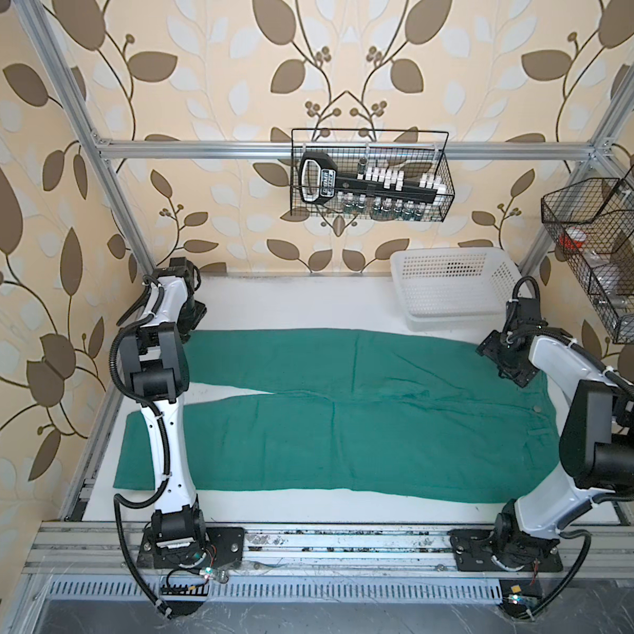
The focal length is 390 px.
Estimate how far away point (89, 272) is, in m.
0.936
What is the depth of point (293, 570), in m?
0.734
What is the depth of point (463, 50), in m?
0.785
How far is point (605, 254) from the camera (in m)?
0.847
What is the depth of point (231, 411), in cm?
94.2
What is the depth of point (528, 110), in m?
0.876
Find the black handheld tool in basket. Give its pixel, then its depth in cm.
(320, 179), 86.1 cm
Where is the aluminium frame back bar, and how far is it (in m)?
(270, 150), 0.919 m
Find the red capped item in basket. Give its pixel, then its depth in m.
(571, 239), 0.826 m
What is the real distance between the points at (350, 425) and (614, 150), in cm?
88.5
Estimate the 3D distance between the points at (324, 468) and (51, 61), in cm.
101.3
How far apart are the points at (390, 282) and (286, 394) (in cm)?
42.1
